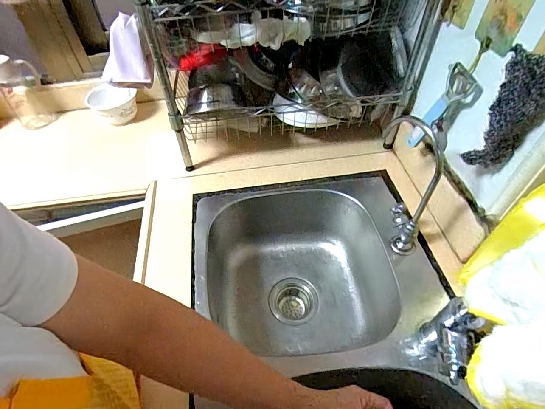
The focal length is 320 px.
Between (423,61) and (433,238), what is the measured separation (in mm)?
322

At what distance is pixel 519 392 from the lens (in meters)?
0.192

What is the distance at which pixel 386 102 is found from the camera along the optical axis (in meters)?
0.665

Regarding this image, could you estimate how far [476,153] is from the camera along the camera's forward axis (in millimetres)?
481

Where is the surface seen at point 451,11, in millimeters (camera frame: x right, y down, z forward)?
(279, -304, 531)

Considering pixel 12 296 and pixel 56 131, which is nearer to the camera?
pixel 12 296

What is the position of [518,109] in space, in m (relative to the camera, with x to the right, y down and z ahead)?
(0.291, -0.113, 0.409)

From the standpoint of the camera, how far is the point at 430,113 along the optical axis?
0.571 metres

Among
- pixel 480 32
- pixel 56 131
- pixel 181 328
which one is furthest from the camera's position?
pixel 56 131

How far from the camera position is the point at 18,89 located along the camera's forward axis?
846 mm

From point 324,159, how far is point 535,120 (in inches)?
15.22

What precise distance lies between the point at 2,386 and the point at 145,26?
539 mm

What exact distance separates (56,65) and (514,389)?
1109 millimetres

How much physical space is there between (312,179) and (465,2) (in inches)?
14.94

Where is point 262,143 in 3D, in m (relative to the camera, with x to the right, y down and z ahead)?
(-0.027, -0.149, 0.785)

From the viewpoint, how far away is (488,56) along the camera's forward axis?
18.70 inches

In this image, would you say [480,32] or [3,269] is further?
[480,32]

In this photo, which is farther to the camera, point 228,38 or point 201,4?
point 228,38

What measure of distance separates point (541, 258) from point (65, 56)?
3.518ft

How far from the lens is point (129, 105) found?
82.6 centimetres

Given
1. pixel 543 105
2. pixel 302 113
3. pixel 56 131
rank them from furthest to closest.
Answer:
1. pixel 56 131
2. pixel 302 113
3. pixel 543 105

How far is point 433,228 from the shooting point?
61.9cm

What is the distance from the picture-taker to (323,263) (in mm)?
777
